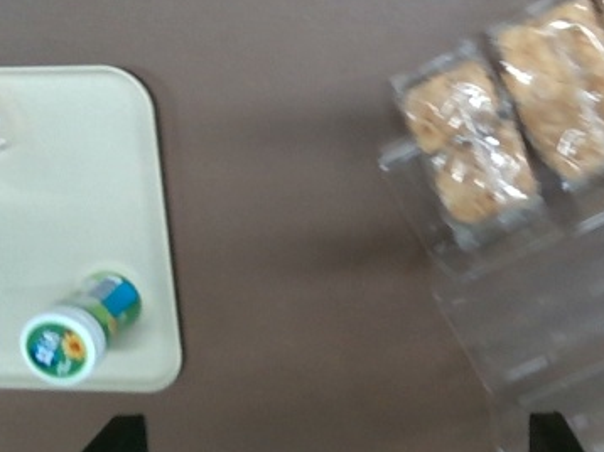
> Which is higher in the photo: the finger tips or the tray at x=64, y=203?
the tray at x=64, y=203
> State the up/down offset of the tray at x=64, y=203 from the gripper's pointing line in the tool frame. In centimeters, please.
up by 0.3 cm
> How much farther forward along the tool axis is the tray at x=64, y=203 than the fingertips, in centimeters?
approx. 35.3 cm
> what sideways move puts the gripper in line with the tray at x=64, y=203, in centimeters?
left by 24.3 cm
